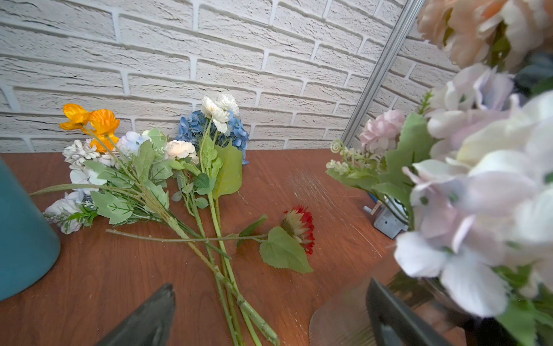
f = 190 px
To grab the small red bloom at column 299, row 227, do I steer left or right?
right
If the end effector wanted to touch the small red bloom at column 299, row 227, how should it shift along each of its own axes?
47 mm to the right; 139 mm down; 206 mm forward
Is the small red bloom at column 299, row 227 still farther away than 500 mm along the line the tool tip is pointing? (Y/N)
N
